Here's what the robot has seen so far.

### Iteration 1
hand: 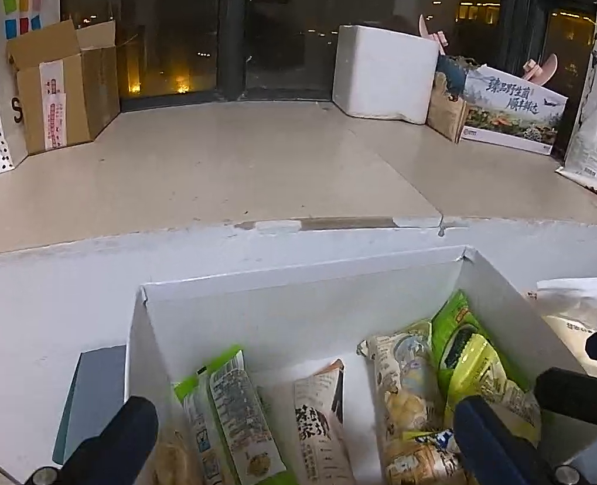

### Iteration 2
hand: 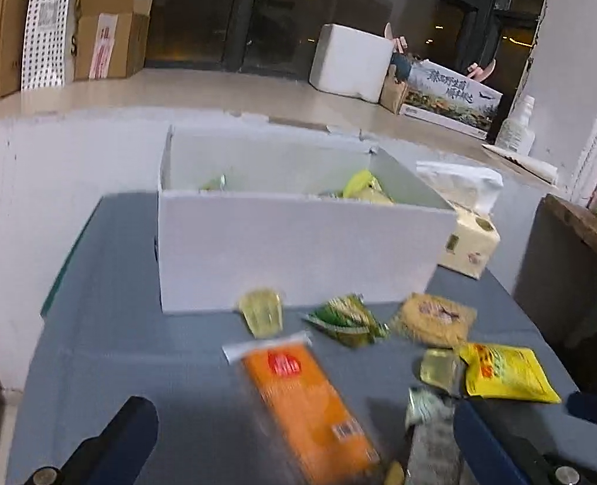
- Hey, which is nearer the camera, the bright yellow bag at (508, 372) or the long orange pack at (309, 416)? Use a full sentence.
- Comparing the bright yellow bag at (508, 372) with the long orange pack at (309, 416), the nearer to the camera is the long orange pack.
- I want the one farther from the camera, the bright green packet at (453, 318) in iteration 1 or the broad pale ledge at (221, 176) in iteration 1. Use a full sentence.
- Given the bright green packet at (453, 318) in iteration 1 and the broad pale ledge at (221, 176) in iteration 1, the farther one from the lens is the broad pale ledge.
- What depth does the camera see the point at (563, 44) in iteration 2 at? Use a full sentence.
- The depth of the point at (563, 44) in iteration 2 is 64 cm.
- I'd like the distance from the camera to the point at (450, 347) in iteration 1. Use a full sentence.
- The point at (450, 347) in iteration 1 appears at a camera distance of 29 cm.
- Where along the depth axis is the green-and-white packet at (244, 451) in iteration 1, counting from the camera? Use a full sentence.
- The photo places the green-and-white packet at (244, 451) in iteration 1 at a depth of 21 cm.
